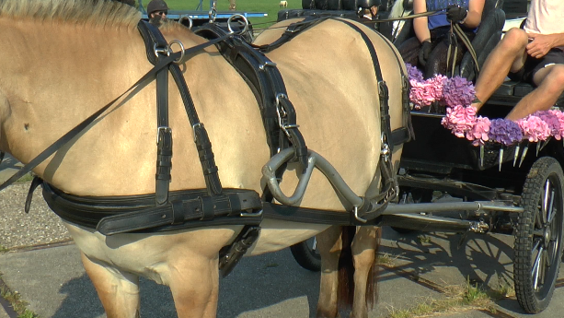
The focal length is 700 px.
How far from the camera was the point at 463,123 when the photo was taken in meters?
3.96

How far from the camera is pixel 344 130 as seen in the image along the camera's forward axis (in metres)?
3.13

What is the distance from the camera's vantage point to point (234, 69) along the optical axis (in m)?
2.63

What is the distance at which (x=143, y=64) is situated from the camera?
2313 mm

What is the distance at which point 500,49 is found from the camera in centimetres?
427

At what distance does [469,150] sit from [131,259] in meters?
2.37

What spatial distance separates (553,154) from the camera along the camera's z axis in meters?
4.78

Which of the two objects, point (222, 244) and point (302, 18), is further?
point (302, 18)

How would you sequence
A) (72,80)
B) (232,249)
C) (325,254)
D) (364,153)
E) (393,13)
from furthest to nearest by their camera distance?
(393,13), (325,254), (364,153), (232,249), (72,80)

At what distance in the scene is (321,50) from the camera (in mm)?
3469

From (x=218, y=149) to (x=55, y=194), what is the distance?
0.59 metres

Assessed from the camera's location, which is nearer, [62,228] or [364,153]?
[364,153]

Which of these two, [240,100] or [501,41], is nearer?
[240,100]

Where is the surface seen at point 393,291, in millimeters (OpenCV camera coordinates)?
(703, 838, 4503)

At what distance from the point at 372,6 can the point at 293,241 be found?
2.09 m

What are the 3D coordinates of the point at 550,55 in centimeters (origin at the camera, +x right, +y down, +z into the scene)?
(171, -66, 450)

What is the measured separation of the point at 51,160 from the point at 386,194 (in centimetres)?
180

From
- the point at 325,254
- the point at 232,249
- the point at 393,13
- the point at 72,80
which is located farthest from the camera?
the point at 393,13

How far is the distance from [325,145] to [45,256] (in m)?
2.79

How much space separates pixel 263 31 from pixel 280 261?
5.97 ft

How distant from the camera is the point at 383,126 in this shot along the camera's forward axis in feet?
11.6

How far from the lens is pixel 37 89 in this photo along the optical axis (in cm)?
213

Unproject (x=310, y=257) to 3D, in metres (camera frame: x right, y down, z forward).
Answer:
(0.19, 0.68, 4.86)
